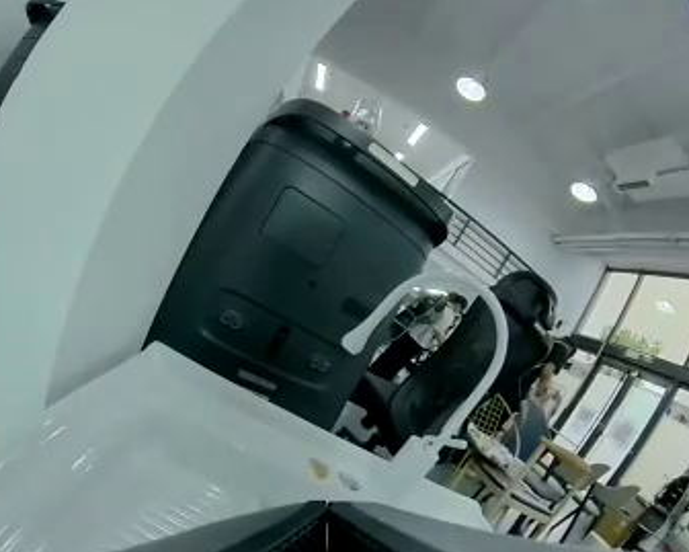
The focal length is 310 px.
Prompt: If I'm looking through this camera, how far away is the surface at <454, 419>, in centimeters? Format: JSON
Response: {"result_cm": 43}

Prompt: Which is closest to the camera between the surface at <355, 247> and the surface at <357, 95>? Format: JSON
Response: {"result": "surface at <355, 247>"}

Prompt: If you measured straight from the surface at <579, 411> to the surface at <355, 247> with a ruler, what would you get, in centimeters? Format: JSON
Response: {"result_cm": 616}

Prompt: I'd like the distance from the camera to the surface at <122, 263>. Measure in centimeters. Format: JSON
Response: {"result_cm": 31}

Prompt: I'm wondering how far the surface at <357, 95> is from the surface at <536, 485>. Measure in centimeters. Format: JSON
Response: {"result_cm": 632}

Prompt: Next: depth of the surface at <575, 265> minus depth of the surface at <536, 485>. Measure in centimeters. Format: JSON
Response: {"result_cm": 454}

